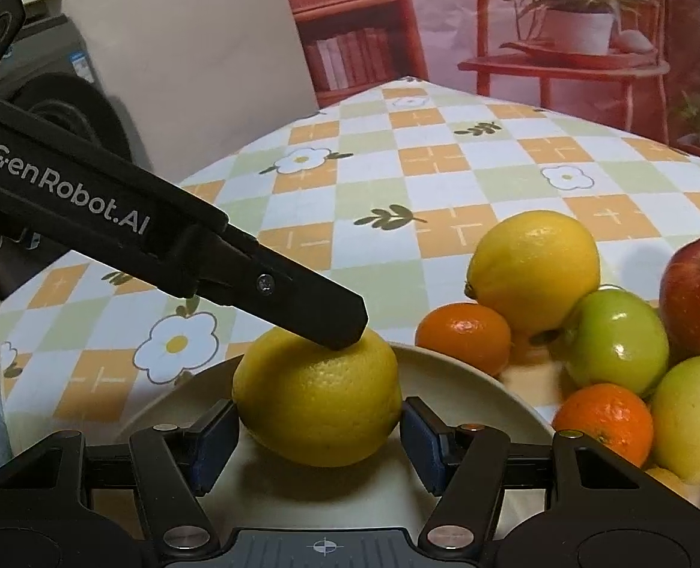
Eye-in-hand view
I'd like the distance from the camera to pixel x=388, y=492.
about 15.3 centimeters

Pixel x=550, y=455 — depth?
about 8.6 centimeters

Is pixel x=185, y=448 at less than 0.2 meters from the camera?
yes

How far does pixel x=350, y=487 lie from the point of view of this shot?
about 15.7 centimeters

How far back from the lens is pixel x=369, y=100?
about 52.8 centimeters

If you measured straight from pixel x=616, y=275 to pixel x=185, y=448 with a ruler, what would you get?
about 23.3 centimeters

